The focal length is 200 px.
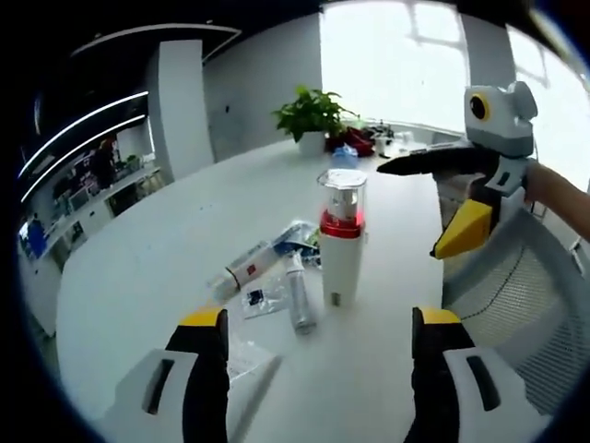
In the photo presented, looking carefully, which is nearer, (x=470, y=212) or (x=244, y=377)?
(x=470, y=212)

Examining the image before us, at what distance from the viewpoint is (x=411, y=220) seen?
0.397 metres

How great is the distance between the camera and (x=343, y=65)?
1634mm

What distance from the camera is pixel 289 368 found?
0.559 feet

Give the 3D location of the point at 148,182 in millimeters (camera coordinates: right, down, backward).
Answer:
(-2762, -756, -2326)

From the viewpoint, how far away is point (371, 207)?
45.6 cm

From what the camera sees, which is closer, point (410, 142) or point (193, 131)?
point (410, 142)

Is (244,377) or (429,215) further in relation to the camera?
(429,215)

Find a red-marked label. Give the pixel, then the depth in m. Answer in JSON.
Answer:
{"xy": [241, 270], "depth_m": 0.272}

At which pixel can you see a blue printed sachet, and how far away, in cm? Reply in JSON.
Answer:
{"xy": [297, 237], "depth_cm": 36.1}

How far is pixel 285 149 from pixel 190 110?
1.969 metres

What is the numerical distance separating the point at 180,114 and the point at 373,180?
2.617 meters

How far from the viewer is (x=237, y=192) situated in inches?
23.44

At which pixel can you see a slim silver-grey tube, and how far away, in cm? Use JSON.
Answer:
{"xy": [300, 299], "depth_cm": 21.9}

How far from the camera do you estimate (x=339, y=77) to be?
173.9 cm

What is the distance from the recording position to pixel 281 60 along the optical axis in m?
1.811

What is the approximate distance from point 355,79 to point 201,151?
2.233 meters

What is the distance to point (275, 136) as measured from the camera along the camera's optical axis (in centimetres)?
247.2

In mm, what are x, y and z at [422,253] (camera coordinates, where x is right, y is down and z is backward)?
(192, 46, -307)

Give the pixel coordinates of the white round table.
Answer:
[138,268]

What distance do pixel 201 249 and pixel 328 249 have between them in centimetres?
30.1
